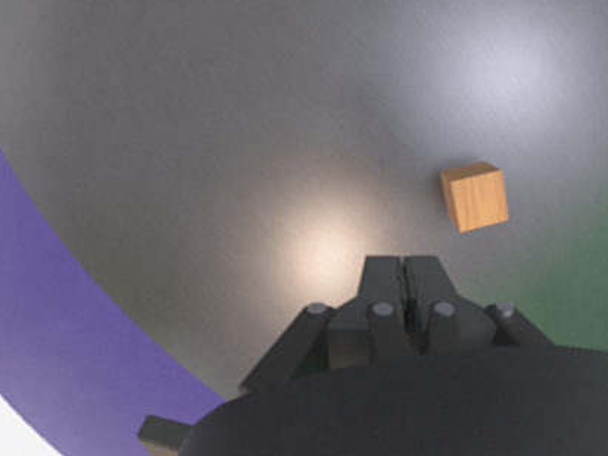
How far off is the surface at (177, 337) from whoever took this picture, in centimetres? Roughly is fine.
approximately 22 centimetres
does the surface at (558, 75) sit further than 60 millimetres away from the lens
yes
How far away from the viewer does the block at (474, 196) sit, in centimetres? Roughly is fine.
approximately 13 centimetres
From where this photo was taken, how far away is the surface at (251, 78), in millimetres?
approximately 153 millimetres
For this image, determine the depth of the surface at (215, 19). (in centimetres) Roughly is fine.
approximately 15 centimetres
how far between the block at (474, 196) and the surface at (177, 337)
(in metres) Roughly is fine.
approximately 0.21 metres
